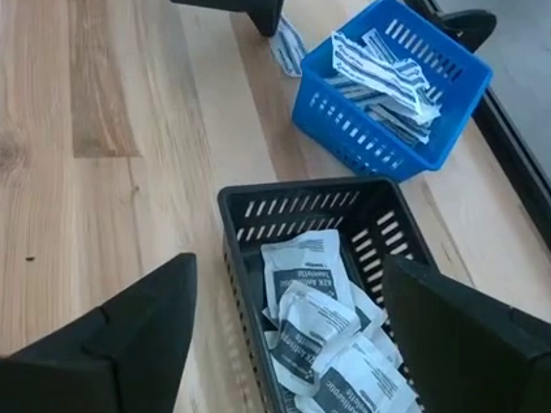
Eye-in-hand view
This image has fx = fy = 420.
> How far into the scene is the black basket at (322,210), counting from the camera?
around 0.254 m
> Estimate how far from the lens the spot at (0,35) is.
around 0.271 m
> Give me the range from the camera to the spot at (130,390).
around 0.063 m
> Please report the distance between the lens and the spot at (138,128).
around 0.274 m
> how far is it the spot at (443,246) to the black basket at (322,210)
around 0.118 m
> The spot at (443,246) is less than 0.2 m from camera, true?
no
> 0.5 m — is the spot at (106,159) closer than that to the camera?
yes
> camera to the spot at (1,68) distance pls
around 0.259 m
